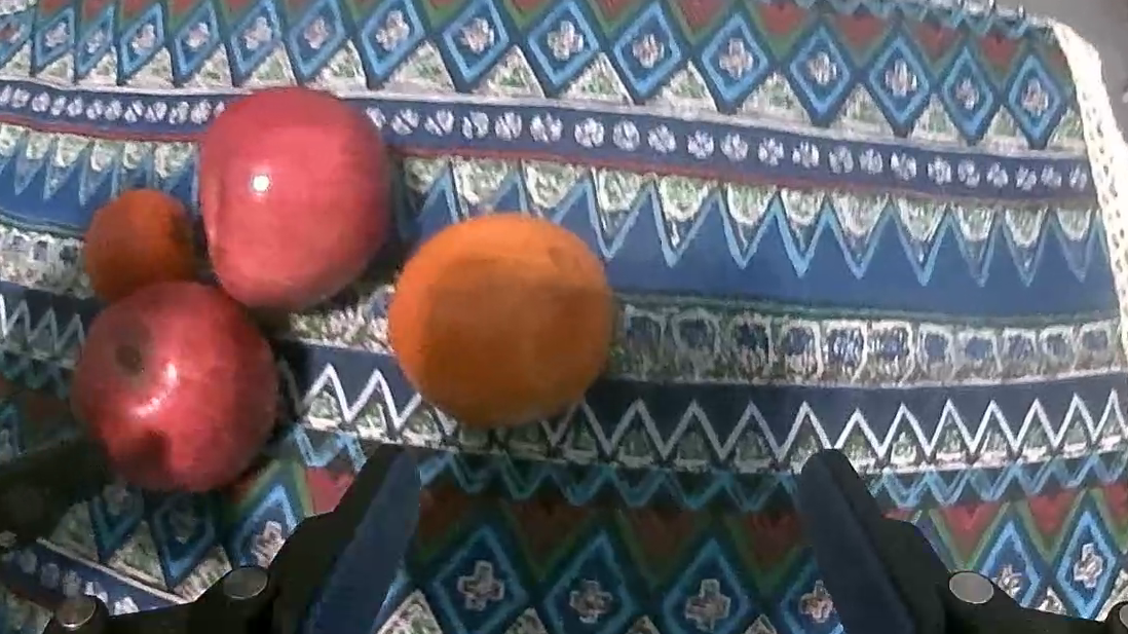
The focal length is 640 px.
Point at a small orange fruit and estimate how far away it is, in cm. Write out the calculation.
Location: (500, 311)
Endpoints: (398, 359), (607, 280)
Size in pixels = √((607 - 398)² + (359 - 280)²) = 223 px
Physical size ≈ 6.1 cm
Depth = focal length · physical size / size in pixels = 640 · 6.1 / 223 = 17.5 cm
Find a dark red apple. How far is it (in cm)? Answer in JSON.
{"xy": [175, 371], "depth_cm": 14.4}
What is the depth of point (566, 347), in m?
0.165
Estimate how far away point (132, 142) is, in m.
0.223
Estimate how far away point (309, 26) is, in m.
0.239
